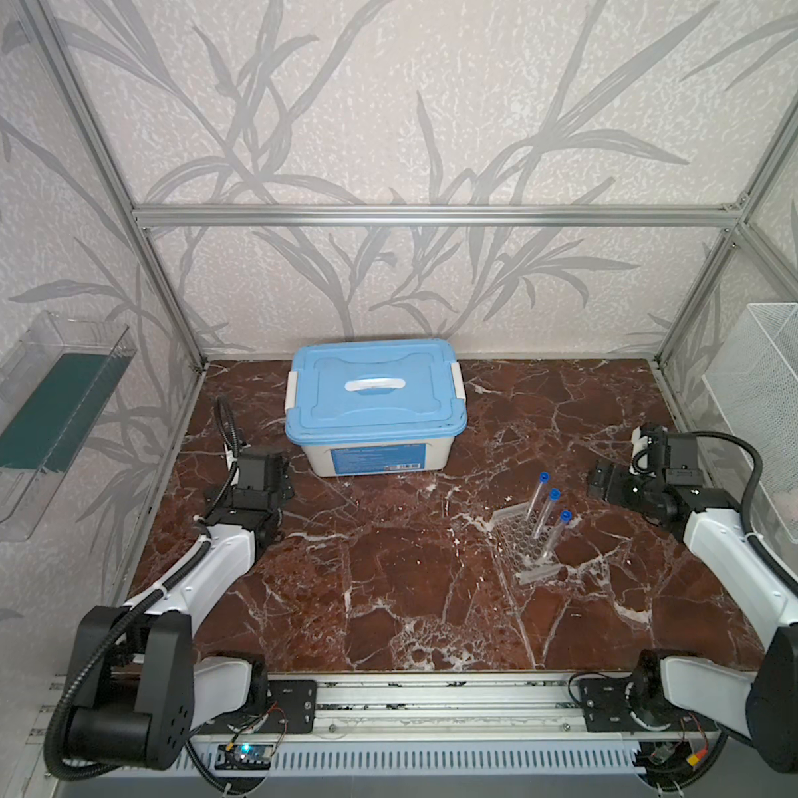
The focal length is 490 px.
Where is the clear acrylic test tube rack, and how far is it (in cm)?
(534, 559), 90.1 cm
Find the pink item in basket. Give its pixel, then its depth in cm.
(797, 503), 74.4 cm
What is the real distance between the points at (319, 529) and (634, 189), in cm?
90.3
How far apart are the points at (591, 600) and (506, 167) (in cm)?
80.4
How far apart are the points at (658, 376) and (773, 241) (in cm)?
39.8
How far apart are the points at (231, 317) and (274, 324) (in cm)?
10.2
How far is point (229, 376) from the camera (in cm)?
120.8
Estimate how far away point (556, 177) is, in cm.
93.6
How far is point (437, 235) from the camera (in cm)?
102.9
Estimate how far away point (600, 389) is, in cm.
117.9
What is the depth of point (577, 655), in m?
0.807
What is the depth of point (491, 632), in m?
0.826
